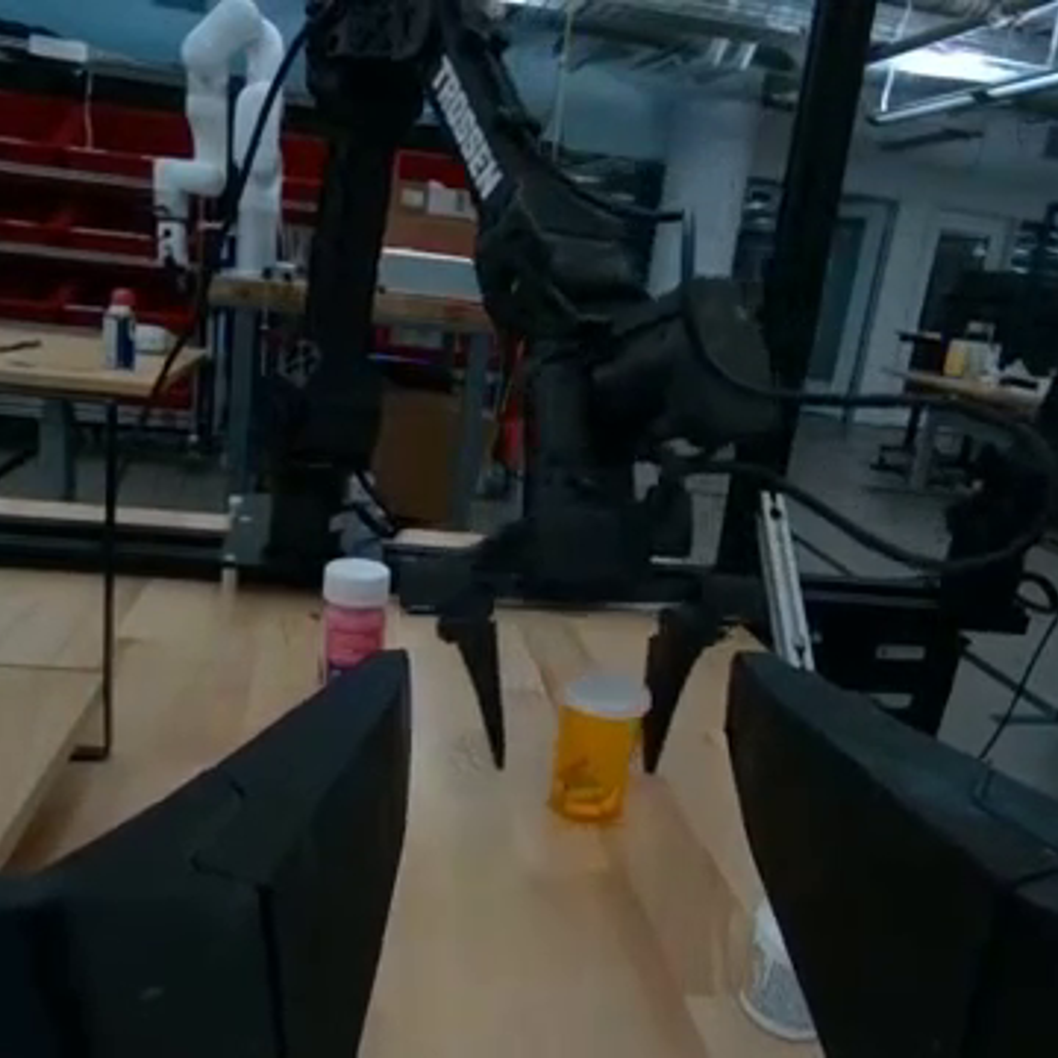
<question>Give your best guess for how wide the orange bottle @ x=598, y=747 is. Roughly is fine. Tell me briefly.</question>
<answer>To fit around the orange bottle @ x=598, y=747, the fingers should spread 4 cm.</answer>
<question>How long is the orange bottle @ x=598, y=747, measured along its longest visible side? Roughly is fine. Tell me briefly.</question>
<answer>In real life, the orange bottle @ x=598, y=747 is about 8 cm long.</answer>
